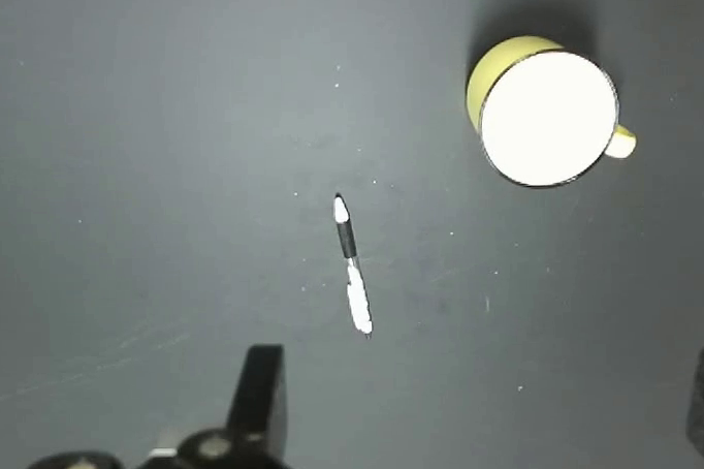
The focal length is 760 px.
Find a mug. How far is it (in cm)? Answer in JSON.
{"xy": [541, 94], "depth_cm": 51.0}
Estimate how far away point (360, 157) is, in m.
0.614
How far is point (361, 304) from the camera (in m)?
0.677
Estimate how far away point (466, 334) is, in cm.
69.7
